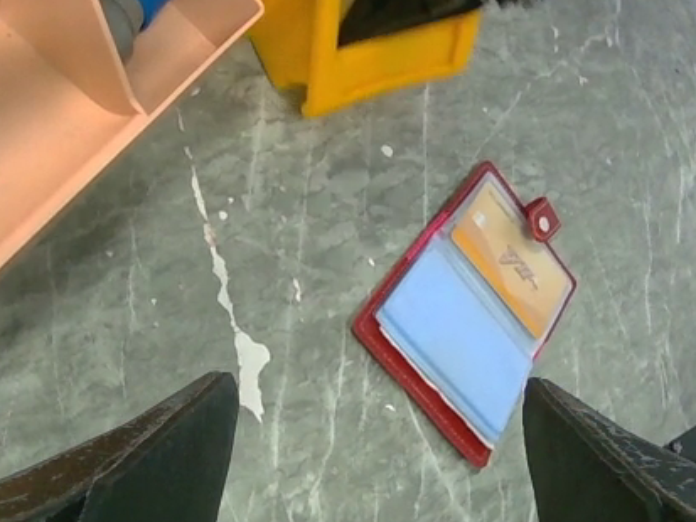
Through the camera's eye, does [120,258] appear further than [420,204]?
No

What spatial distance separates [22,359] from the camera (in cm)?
23.8

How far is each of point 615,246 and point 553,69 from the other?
13.9 centimetres

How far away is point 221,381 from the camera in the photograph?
0.147 m

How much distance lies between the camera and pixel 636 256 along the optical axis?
0.488 meters

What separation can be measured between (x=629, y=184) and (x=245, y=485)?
0.389m

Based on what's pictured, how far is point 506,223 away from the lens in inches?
15.47

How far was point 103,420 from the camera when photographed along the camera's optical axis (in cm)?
24.6

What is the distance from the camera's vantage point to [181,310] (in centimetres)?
27.6

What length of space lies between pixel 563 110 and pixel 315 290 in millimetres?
274

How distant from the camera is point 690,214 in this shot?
558 mm

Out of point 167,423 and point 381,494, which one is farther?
point 381,494

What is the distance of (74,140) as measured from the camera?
0.243 m

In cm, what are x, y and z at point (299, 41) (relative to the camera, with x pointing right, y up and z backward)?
(-2.2, 9.8, -30.5)

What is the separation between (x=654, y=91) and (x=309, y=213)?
407 millimetres

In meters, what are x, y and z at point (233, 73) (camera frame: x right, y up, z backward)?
(-0.055, 0.090, -0.327)

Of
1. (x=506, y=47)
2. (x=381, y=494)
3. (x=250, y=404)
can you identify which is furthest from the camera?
(x=506, y=47)

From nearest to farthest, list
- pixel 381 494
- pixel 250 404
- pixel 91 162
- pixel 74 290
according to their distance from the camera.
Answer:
pixel 91 162 < pixel 74 290 < pixel 250 404 < pixel 381 494

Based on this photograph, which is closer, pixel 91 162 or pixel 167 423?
pixel 167 423

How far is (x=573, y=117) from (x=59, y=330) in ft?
1.282

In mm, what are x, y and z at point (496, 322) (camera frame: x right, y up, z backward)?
(83, -35, -366)

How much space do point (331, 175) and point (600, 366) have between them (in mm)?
225

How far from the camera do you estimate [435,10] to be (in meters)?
0.282
